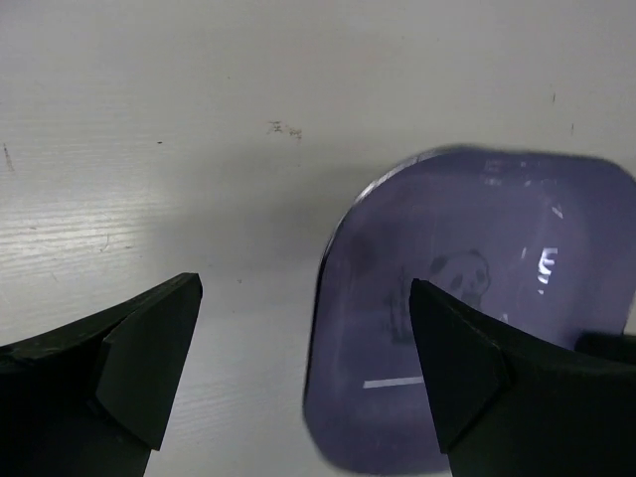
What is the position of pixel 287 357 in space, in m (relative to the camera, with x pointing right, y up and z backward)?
(-0.023, -0.089, -0.301)

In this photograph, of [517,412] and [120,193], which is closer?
[517,412]

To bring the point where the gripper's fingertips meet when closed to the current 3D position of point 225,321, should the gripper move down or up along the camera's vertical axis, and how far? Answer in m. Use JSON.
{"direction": "down", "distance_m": 0.041}

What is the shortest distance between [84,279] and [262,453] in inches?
7.23

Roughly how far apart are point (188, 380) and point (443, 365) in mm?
223

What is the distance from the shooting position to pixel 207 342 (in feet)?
0.921

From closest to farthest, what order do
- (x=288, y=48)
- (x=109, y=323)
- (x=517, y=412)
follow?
(x=517, y=412) < (x=109, y=323) < (x=288, y=48)

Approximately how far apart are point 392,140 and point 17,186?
0.852 feet

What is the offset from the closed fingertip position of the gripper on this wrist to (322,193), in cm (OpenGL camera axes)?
(0.9, 5.4, -14.9)

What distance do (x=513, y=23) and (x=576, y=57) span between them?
80 millimetres

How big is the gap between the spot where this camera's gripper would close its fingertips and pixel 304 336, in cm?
16.4

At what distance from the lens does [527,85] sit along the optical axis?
0.351m

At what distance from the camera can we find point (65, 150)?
0.797 feet

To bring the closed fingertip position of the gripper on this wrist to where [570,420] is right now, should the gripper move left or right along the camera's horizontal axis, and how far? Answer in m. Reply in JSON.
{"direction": "right", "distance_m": 0.043}

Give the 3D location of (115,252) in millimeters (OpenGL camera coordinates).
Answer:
(-134, -7, -257)

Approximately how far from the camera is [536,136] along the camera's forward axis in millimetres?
359

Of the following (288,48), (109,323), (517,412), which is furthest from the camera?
(288,48)

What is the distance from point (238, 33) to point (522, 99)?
0.254 m

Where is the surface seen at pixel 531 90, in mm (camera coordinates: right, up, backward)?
(195, 138, -353)

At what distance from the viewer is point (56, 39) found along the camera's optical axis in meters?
0.237

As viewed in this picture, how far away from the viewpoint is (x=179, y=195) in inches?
10.49

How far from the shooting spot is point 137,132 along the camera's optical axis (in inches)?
10.04

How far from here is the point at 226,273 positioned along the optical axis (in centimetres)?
28.1

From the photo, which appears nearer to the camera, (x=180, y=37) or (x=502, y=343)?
(x=502, y=343)

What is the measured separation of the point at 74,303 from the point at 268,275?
0.129 metres

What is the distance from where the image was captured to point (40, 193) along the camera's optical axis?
0.241 m

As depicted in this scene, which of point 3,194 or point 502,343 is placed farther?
point 3,194
